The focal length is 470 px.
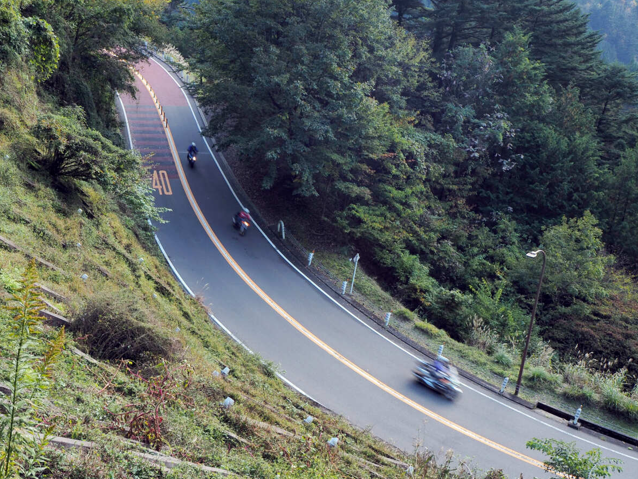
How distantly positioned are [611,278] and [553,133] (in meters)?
11.2

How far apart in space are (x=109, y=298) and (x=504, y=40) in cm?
3228

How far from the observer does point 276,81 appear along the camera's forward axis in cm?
2182

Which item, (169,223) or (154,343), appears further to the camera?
(169,223)

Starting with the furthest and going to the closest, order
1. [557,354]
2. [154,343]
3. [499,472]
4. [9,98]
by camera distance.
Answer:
1. [557,354]
2. [9,98]
3. [499,472]
4. [154,343]

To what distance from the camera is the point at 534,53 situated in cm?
3761

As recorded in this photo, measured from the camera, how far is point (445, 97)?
33.0 m

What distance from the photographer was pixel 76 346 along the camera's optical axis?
27.1 feet

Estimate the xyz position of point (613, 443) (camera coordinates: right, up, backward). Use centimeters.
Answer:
(980, -676, -1564)

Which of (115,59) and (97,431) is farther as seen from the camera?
(115,59)

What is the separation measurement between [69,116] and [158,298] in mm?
8220

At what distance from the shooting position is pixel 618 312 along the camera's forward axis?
72.2 feet

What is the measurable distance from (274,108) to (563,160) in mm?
19158

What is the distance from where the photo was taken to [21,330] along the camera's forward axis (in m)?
3.76

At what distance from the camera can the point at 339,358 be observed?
55.4ft

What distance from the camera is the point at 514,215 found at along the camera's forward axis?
31477 millimetres

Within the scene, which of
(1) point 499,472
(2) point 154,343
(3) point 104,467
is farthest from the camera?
(1) point 499,472

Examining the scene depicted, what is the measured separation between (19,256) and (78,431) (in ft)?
16.6

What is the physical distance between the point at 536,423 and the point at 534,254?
605cm

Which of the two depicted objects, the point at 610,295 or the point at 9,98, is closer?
the point at 9,98

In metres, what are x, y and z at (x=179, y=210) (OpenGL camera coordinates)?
(-7.45, 1.55, -24.95)

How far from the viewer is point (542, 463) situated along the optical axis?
13.8m

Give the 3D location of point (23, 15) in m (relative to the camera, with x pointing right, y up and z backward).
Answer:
(-10.70, 8.08, -16.93)
